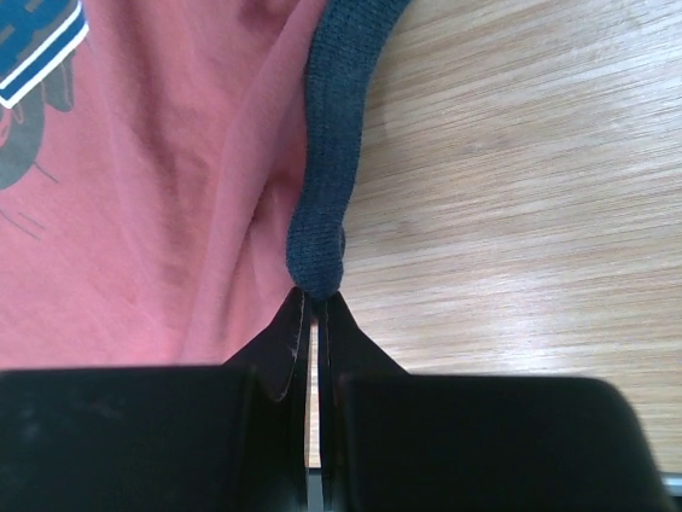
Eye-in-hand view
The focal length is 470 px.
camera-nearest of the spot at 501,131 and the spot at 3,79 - The spot at 501,131
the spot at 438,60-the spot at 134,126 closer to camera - The spot at 438,60
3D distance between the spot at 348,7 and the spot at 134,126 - 3.1 in
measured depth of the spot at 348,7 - 4.7 in
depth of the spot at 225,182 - 6.0 in
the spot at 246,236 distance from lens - 6.5 in
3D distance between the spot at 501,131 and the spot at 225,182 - 3.4 in
